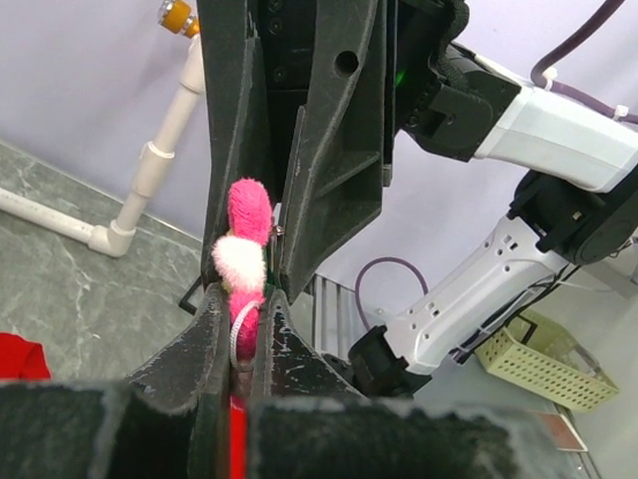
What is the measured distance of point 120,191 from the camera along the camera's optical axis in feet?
2.617

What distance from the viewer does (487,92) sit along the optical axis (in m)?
0.314

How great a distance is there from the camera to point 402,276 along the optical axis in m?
0.894

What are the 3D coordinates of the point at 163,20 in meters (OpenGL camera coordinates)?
(-0.186, 0.262, -0.578)

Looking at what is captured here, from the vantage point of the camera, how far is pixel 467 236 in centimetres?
85.1

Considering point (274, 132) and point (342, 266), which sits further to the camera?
point (342, 266)

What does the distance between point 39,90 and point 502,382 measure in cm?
93.8

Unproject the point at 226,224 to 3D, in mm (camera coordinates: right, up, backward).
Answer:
(-31, 5, -162)

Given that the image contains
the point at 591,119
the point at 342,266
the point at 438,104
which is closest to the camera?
the point at 438,104

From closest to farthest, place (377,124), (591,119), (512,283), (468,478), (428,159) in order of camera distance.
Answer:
1. (468,478)
2. (377,124)
3. (591,119)
4. (512,283)
5. (428,159)

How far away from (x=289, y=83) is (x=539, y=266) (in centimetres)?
38.2

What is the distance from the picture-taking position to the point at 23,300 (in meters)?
0.524

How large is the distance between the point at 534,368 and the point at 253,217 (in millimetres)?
934

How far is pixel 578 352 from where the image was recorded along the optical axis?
3.602 ft

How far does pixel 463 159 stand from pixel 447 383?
0.609 m

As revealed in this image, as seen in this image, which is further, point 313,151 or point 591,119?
point 591,119

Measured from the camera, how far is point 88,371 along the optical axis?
0.505 m

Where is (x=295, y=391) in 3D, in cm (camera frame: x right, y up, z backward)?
(-0.4, -2.3, -7.6)

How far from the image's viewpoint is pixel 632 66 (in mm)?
770

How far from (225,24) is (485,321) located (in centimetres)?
47.5

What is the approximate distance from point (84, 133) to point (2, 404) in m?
0.813

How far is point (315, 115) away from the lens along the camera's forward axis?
16.1 centimetres
